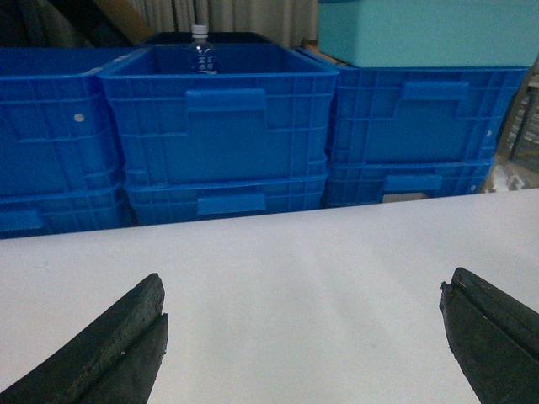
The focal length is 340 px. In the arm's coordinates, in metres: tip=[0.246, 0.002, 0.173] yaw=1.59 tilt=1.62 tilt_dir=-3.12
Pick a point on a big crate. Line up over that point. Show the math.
Big crate: at (249, 121)
Where the gripper would land: below the image
Gap right in the image ≈ -0.048 m
Gap up in the image ≈ 0.400 m
Image right, in the arm's axes = (cos(yaw), sin(yaw)) = (cos(1.59), sin(1.59)) = (-0.019, 1.000)
Image up, in the arm's axes = (-sin(yaw), cos(yaw)) = (-1.000, -0.019)
Move = gap right × image right + gap up × image up = -0.048 × (-0.019, 1.000) + 0.400 × (-1.000, -0.019) = (-0.399, -0.056) m
Target = tip + move = (0.246, 0.002) + (-0.399, -0.056) = (-0.153, -0.054) m
Distance to move = √((-0.399)² + (-0.056)²) = 0.403 m
Lined up before moving (within 0.02 m)? 0.403 ≥ 0.02, so no
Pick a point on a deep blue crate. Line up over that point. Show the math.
Deep blue crate: at (189, 202)
Where the gripper would land: below the image
Gap right in the image ≈ -0.144 m
Gap up in the image ≈ 0.388 m
Image right, in the arm's axes = (cos(yaw), sin(yaw)) = (cos(1.59), sin(1.59)) = (-0.019, 1.000)
Image up, in the arm's axes = (-sin(yaw), cos(yaw)) = (-1.000, -0.019)
Move = gap right × image right + gap up × image up = -0.144 × (-0.019, 1.000) + 0.388 × (-1.000, -0.019) = (-0.385, -0.151) m
Target = tip + move = (0.246, 0.002) + (-0.385, -0.151) = (-0.139, -0.149) m
Distance to move = √((-0.385)² + (-0.151)²) = 0.414 m
Lined up before moving (within 0.02 m)? 0.414 ≥ 0.02, so no
